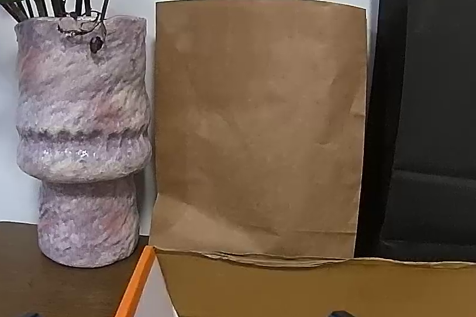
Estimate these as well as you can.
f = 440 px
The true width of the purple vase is 127 mm.
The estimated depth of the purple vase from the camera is 368 mm.
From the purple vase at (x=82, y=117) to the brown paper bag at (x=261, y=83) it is 167 mm.
